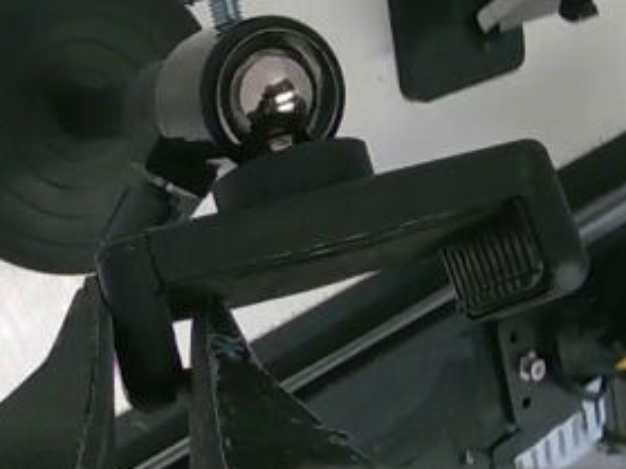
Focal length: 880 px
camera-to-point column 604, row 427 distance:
0.54 m.
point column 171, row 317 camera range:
0.13 m.
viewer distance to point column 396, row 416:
0.43 m.
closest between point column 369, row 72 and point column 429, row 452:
Point column 369, row 72.
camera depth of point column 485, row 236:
0.15 m.
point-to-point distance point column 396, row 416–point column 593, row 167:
0.17 m.
